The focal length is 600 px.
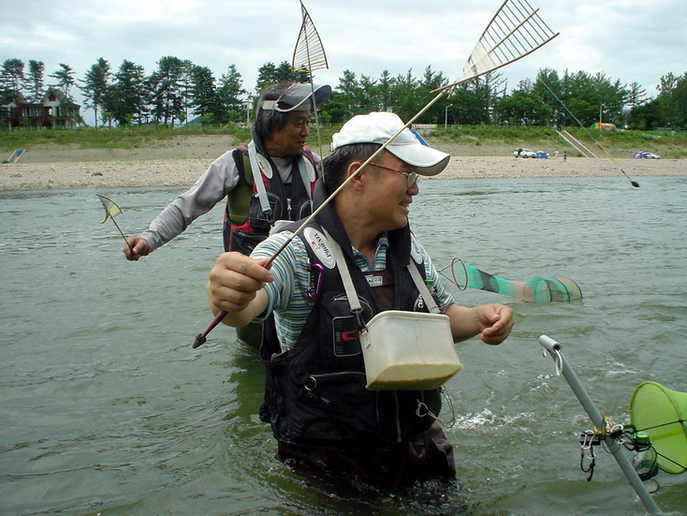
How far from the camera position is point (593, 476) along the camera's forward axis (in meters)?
3.88

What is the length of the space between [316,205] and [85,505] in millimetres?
2395

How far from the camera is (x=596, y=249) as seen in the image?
1209 centimetres

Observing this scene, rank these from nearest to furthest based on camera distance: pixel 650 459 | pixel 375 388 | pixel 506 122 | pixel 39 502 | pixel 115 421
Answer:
1. pixel 375 388
2. pixel 650 459
3. pixel 39 502
4. pixel 115 421
5. pixel 506 122

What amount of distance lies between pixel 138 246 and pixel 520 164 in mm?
45797

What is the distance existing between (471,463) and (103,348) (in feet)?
14.0

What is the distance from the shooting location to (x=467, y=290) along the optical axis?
8.91 m

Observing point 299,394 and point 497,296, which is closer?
point 299,394

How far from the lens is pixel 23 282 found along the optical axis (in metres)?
9.87

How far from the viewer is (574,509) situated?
3504 millimetres

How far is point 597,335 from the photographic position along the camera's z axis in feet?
21.7

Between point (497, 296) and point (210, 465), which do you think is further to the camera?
point (497, 296)

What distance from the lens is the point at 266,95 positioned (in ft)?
15.3

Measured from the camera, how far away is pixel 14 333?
6.98 meters

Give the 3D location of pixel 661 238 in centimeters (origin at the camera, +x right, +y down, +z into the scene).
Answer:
(725, -45, 1366)

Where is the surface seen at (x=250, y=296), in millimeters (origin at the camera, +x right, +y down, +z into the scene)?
(-326, 134, 2098)

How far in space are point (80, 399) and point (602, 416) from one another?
4.25m

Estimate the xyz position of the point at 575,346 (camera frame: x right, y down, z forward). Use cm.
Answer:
(244, 94, 631)

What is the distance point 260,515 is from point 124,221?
1654 centimetres

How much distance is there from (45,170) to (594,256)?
127 ft

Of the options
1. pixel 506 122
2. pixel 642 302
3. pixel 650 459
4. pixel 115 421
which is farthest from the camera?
pixel 506 122

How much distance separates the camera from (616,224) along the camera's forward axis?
639 inches
